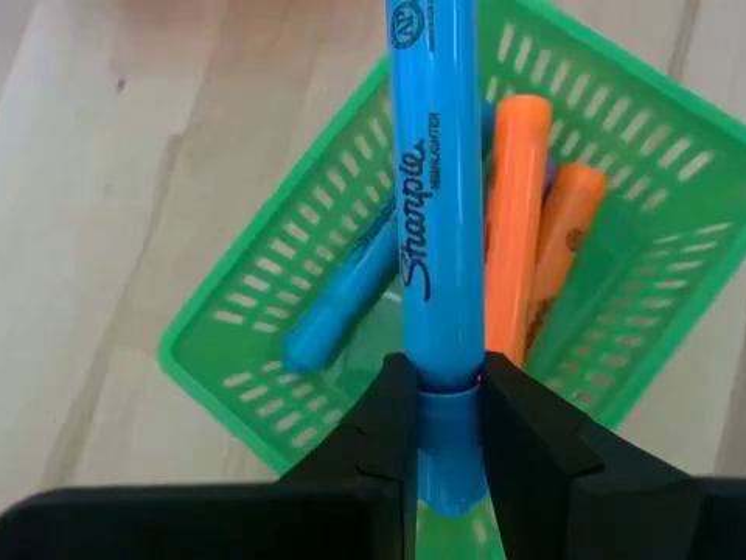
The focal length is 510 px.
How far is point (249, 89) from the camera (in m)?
0.219
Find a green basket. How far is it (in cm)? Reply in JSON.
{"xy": [700, 176], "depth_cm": 15.7}
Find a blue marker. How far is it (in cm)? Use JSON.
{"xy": [358, 279], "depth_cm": 19.0}
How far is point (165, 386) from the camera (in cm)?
20.6
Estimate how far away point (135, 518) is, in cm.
3.6
